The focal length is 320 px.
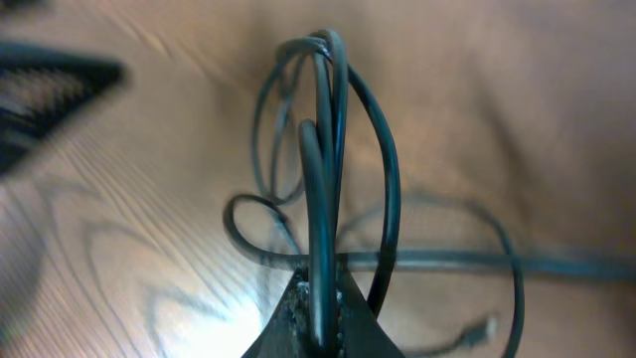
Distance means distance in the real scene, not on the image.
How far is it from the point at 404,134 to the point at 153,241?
0.272 m

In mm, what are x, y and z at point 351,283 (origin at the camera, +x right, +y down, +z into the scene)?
(9, 26, 79)

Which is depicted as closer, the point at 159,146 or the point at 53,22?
the point at 159,146

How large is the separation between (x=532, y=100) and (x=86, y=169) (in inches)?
18.73

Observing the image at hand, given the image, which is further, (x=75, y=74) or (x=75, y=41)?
(x=75, y=41)

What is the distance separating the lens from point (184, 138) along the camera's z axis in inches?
14.11

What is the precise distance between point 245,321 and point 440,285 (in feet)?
0.551

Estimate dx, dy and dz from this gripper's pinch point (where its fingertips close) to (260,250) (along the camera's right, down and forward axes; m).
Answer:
(-0.050, 0.032, 0.204)

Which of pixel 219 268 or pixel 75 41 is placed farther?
pixel 75 41

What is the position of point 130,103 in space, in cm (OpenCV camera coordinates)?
(-22.7, -9.0, 39.4)

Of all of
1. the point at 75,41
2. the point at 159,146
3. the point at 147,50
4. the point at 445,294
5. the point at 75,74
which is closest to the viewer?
the point at 75,74

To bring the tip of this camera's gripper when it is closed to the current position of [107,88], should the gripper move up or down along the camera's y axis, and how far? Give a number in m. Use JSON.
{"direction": "up", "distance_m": 0.084}

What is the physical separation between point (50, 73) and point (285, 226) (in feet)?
0.669

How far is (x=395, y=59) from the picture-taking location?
327 millimetres

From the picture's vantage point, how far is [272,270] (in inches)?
11.42

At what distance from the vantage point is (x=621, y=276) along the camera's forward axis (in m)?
0.230

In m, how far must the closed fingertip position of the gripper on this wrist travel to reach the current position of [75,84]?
0.158

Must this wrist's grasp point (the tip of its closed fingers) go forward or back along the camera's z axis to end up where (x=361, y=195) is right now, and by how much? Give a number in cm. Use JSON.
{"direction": "forward", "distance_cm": 19.7}

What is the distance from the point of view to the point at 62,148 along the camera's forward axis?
1.311ft

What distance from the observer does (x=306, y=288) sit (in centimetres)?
7.6

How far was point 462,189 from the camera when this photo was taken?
273 mm

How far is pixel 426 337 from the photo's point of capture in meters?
0.246

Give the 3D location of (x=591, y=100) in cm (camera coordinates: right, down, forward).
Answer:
(23.5, -6.5, 27.0)

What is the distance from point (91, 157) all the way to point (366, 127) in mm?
326

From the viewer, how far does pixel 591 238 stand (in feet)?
0.790

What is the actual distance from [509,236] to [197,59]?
0.378 meters

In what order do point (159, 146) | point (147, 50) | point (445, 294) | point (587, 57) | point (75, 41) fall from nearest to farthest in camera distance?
point (445, 294), point (587, 57), point (159, 146), point (147, 50), point (75, 41)
